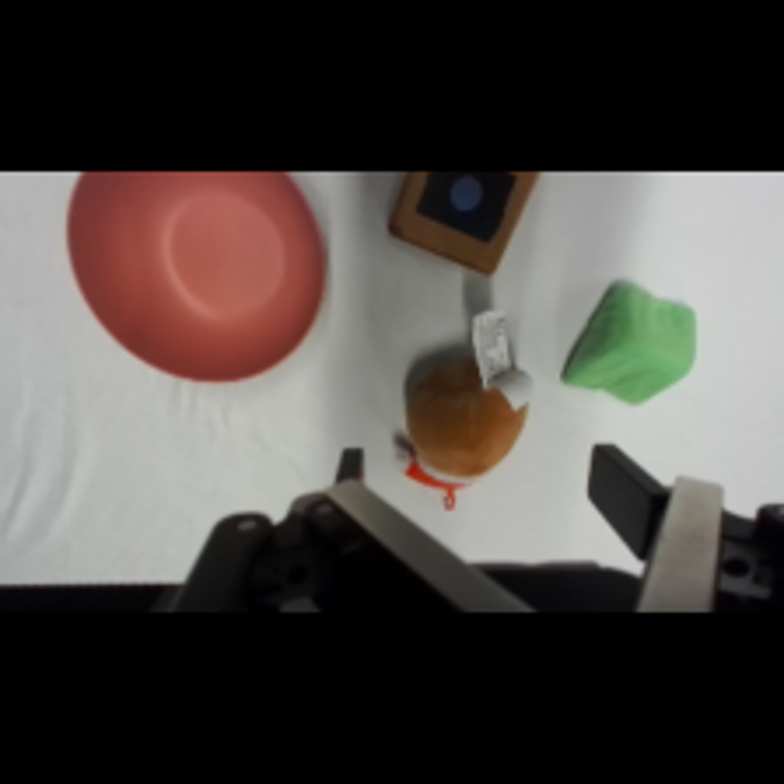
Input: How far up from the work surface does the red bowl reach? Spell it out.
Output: Five centimetres.
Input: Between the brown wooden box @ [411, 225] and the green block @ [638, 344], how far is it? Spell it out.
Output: Nineteen centimetres.
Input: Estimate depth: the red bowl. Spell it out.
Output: Thirty-four centimetres.
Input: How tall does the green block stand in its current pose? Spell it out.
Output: Five centimetres.
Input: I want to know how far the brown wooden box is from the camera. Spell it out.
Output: Thirty centimetres.
